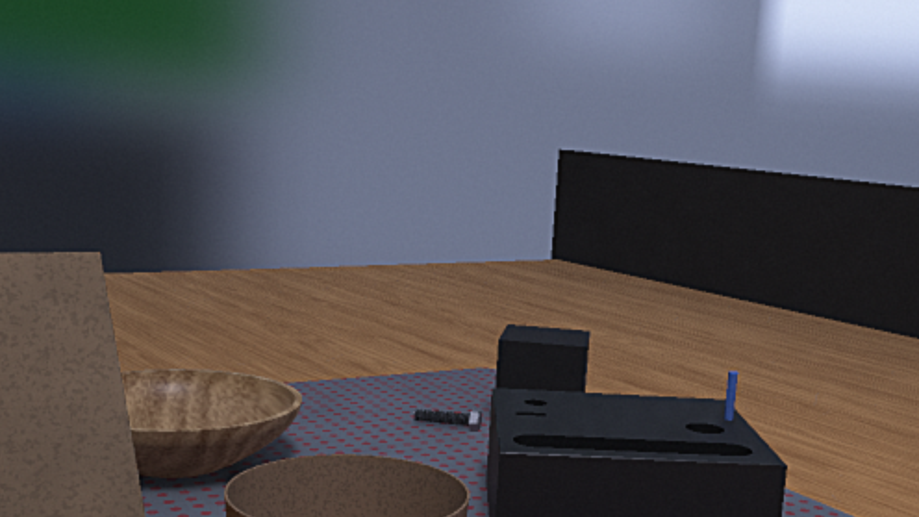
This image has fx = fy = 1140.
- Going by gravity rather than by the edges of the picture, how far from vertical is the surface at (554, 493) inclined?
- 0 degrees
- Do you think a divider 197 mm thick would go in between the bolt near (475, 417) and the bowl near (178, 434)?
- no
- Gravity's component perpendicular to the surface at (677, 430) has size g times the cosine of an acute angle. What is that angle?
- 1 degree
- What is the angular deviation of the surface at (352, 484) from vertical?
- 7 degrees
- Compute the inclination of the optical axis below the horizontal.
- 7 degrees
